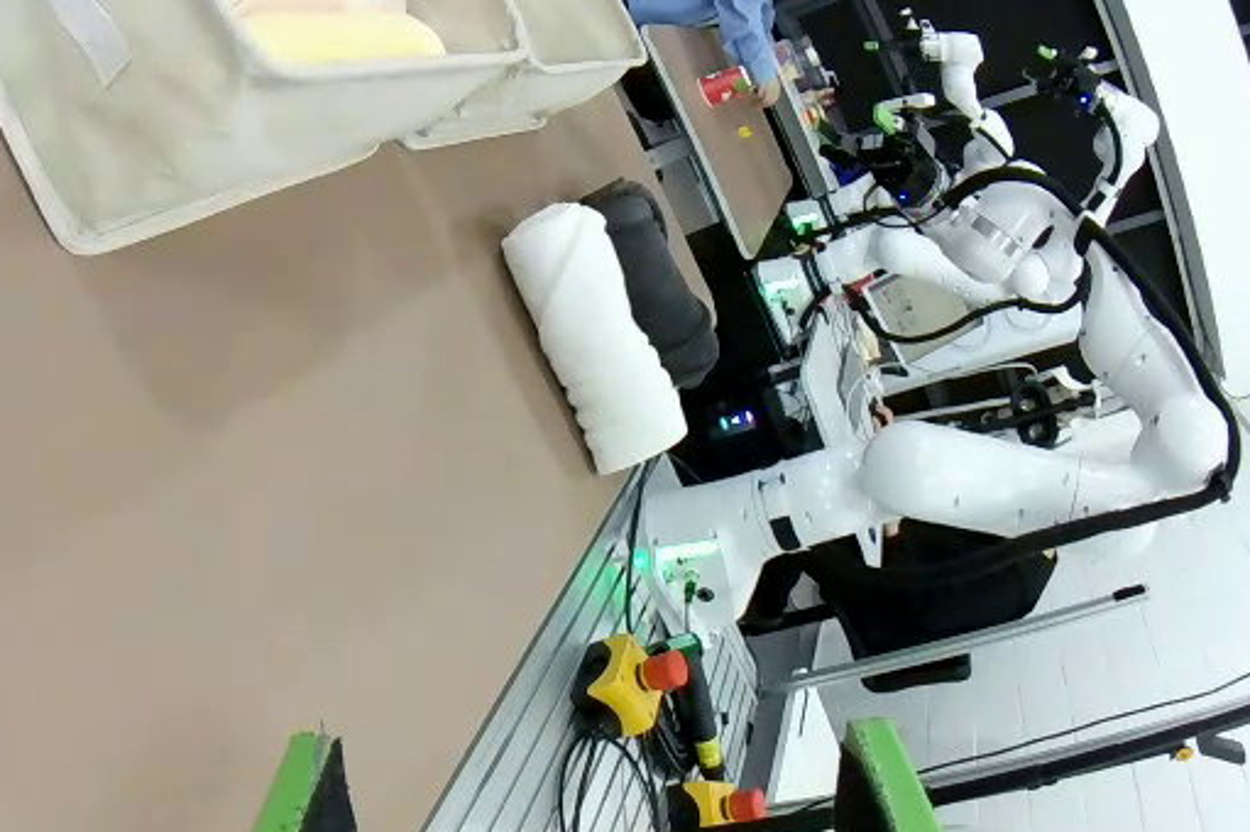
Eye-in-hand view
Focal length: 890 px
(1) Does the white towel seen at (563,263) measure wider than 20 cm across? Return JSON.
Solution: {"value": false}
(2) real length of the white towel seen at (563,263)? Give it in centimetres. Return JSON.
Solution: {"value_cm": 20.8}
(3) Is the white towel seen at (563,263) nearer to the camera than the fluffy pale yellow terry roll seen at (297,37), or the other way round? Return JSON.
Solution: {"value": "fluffy pale yellow terry roll"}
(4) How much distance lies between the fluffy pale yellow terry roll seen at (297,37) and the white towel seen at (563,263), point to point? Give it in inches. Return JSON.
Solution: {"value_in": 11.4}
